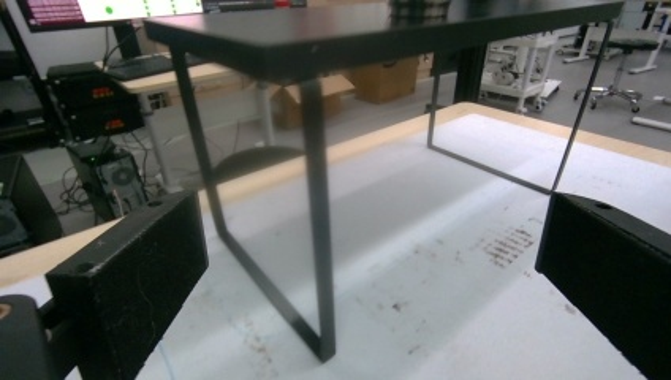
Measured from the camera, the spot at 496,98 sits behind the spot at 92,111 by 0.50 m.
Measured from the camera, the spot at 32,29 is 1.19 m away.
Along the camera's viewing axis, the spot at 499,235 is 0.37 m out.
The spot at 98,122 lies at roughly 2.37 m from the camera.
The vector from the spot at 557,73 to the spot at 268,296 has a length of 4.27 m.
